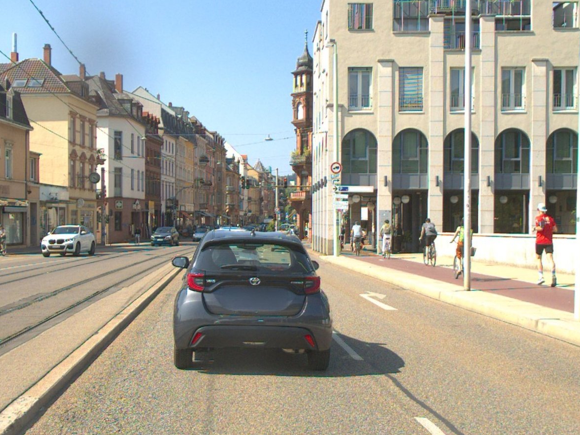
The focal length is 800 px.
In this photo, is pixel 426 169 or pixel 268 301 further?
pixel 426 169

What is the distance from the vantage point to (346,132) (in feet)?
149

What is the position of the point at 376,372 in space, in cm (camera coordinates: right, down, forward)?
(92, 158, 856)

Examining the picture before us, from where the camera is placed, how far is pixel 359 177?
4561 centimetres

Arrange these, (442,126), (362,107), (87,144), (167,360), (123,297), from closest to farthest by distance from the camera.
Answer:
(167,360)
(123,297)
(442,126)
(362,107)
(87,144)

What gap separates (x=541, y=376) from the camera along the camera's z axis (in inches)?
346

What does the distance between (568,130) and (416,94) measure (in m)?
8.74

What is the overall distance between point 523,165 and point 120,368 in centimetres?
4054

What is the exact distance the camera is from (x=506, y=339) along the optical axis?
11.8 metres

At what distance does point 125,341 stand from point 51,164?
5799cm

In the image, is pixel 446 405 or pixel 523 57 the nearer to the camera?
pixel 446 405

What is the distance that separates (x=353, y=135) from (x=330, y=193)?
16.8 feet

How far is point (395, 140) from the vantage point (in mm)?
45954

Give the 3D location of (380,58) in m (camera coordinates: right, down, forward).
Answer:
(5.05, -8.50, 45.43)

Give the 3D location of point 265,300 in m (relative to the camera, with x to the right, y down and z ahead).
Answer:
(-0.26, 0.83, 8.39)

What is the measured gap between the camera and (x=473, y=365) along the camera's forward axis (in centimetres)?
936

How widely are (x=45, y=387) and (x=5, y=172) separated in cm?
4882

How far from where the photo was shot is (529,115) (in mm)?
45659

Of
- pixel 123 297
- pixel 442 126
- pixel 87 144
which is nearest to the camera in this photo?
pixel 123 297

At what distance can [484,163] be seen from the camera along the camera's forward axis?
4556cm

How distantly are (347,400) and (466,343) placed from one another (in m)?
4.34

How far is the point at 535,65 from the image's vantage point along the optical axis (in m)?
45.6

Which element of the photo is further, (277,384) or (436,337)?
(436,337)
